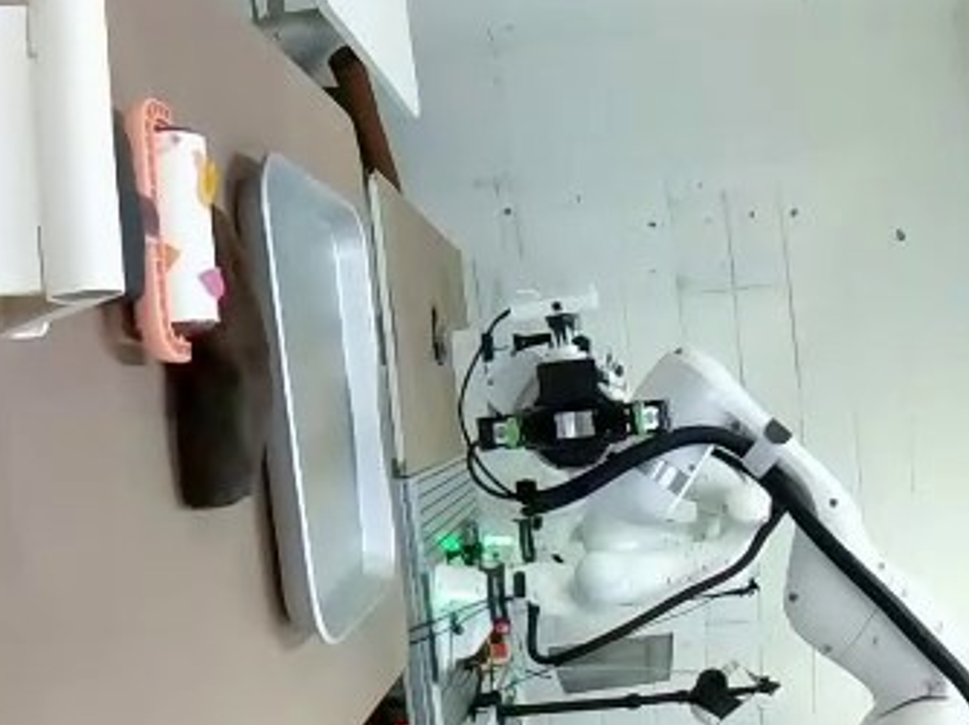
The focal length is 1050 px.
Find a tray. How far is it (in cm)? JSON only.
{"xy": [326, 450], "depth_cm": 88.1}
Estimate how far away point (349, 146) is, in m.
1.077
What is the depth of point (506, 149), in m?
3.843
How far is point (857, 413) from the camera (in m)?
3.548
